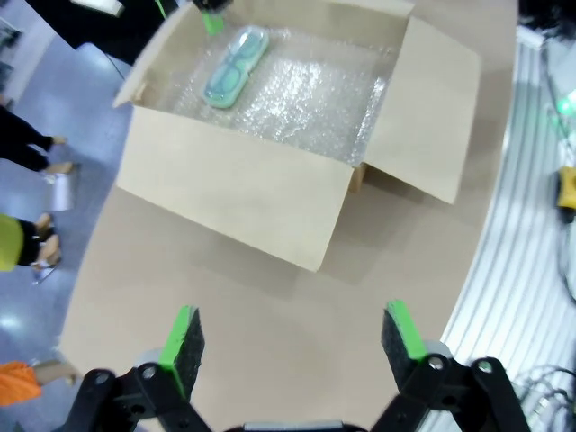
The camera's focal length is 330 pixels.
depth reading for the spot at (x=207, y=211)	0.407 m
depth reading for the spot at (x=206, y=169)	0.405 m
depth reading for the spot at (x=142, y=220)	0.506 m
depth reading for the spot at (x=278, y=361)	0.421 m
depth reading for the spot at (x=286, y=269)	0.443 m
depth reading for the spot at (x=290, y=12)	0.466 m
